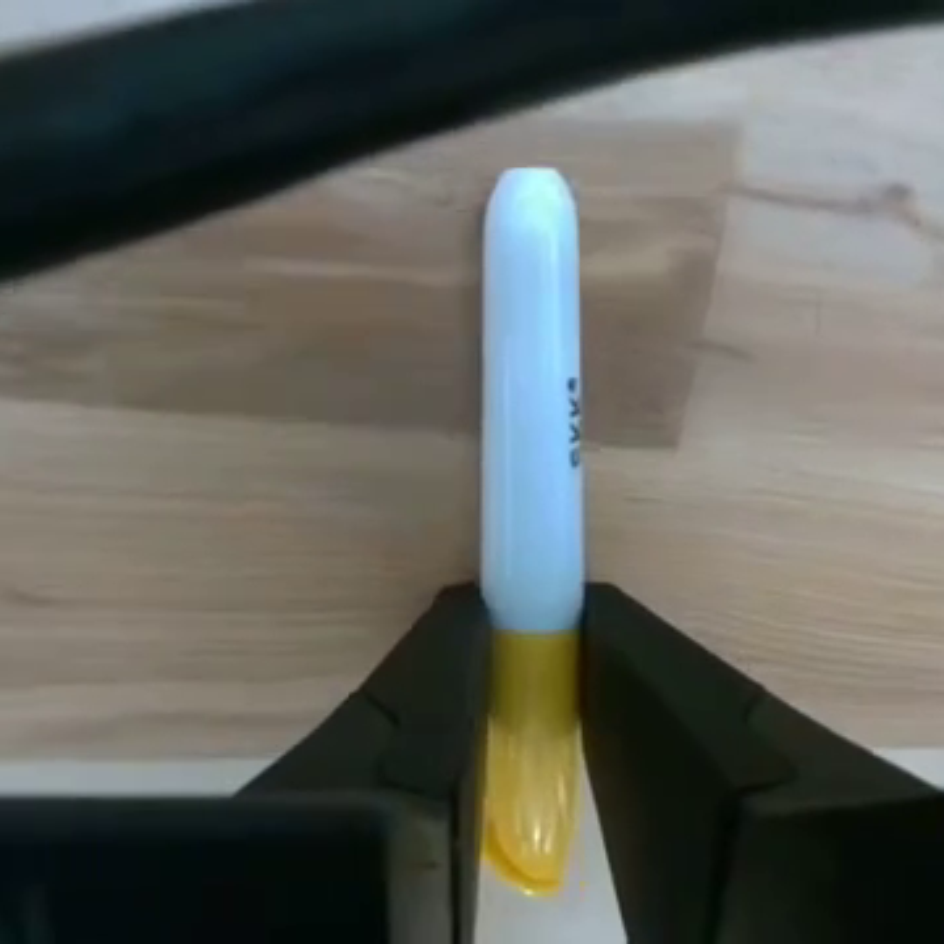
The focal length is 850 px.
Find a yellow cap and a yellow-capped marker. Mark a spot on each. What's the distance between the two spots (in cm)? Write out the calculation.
Yellow cap: pixel (533, 704), depth ≈ 10.1 cm
Yellow-capped marker: pixel (533, 292), depth ≈ 9.5 cm
Difference in the image plane ≈ 4.8 cm
Depth difference = 10.1 − 9.5 = 0.6 cm
Total distance = √(difference in the image plane² + depth difference²) = √(4.8² + 0.6²) = 4.8 cm
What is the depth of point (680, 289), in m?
0.103
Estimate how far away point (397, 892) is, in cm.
3.7
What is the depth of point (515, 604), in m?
0.100
